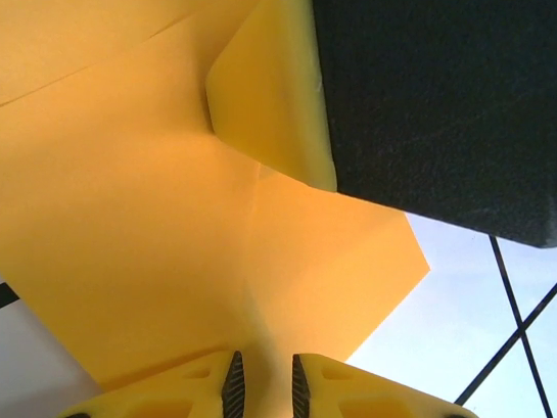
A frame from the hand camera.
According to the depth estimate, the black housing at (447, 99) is 6 cm from the camera.
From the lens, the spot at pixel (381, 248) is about 12 cm away.
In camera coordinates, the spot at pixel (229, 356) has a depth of 9 cm.
